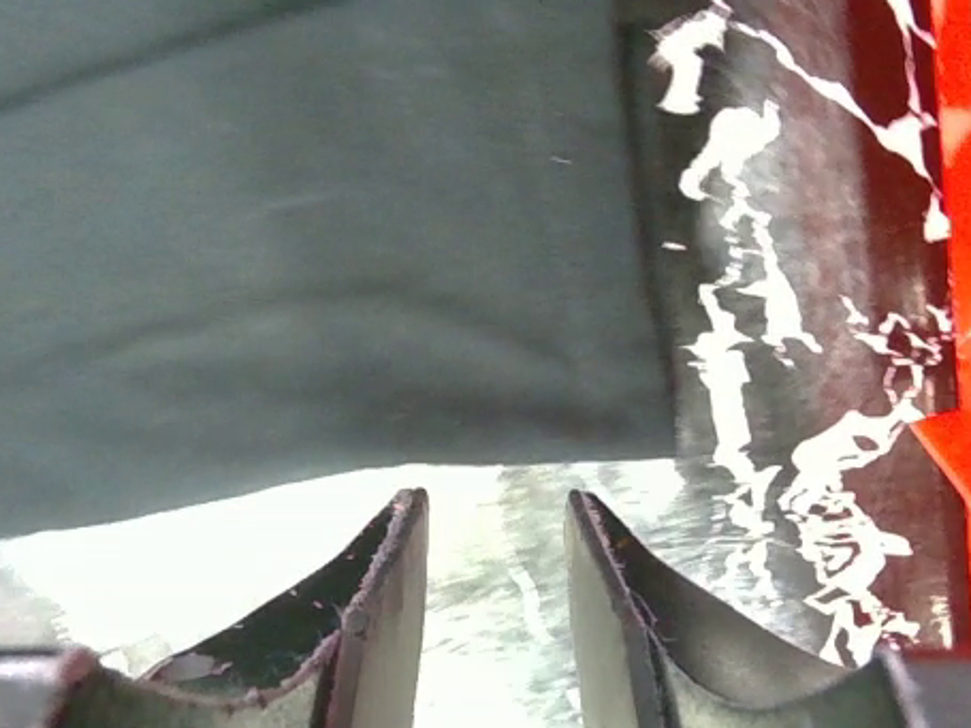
(1) remaining TCP advance to the black cloth at [223, 186]? Measure in mm. Roughly is fine.
Solution: Approximately 76 mm.
(2) Sighting down the gripper, is the black cloth at [223, 186] within 30 mm of that line?
Solution: no
